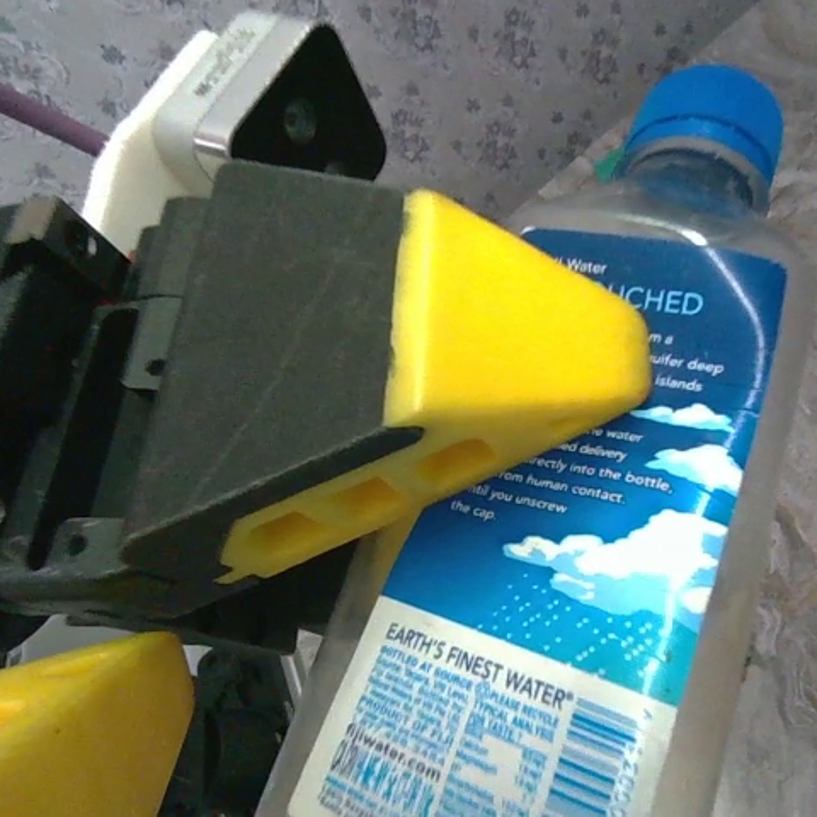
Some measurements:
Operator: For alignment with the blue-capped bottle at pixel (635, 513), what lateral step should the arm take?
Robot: right by 0.016 m
